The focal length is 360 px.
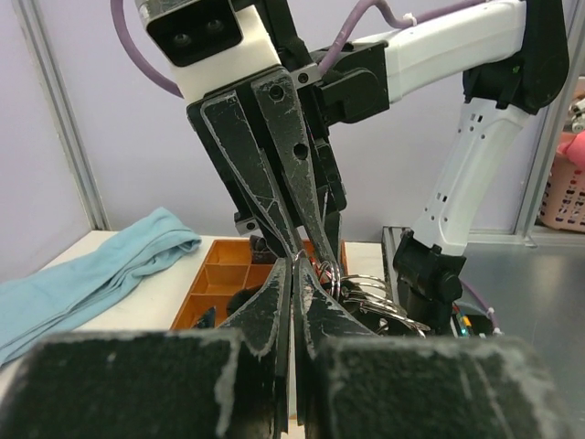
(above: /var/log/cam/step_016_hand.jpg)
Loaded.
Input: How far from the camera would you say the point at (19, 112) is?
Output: I'd estimate 71.1cm.
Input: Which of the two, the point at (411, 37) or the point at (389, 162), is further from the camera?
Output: The more distant is the point at (389, 162).
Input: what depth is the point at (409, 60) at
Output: 31.7cm from the camera.
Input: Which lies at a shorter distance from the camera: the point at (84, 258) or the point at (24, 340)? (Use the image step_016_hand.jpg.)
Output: The closer one is the point at (24, 340).
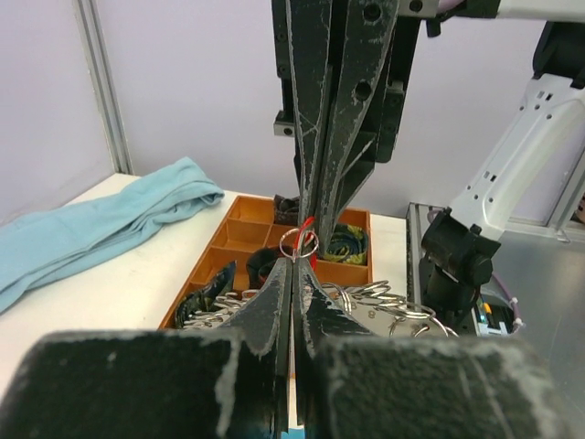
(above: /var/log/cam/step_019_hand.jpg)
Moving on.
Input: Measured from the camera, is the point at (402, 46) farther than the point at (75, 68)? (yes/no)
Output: no
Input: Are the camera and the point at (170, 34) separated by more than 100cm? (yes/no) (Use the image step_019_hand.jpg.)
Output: no
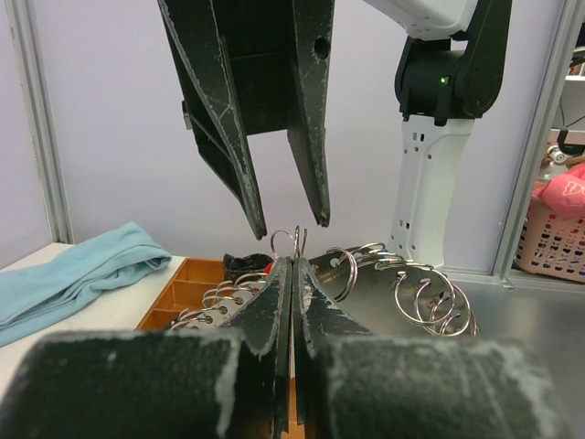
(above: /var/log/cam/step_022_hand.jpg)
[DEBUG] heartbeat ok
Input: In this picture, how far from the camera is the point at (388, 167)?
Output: Its depth is about 74.3cm.
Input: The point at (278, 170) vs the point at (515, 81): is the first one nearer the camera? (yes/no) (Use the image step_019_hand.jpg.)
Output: no
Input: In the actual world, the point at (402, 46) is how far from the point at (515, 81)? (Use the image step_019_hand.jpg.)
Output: They're about 59.5cm apart.
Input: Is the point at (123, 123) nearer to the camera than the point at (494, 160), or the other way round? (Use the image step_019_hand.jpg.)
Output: The nearer one is the point at (494, 160).
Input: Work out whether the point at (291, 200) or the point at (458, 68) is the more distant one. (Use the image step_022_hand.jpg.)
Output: The farther one is the point at (291, 200).
